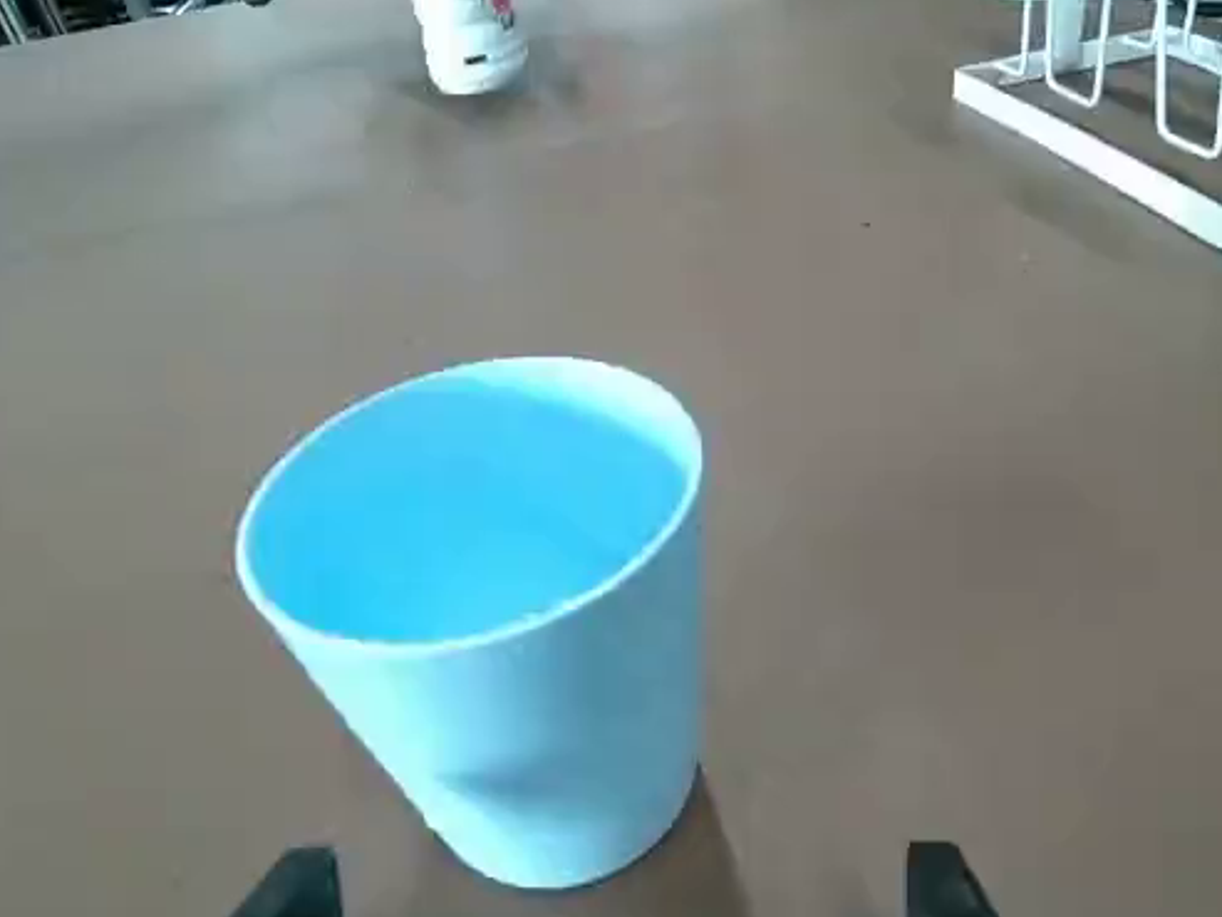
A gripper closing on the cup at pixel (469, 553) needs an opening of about 6.8 centimetres.
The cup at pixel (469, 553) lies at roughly 19.7 centimetres from the camera.
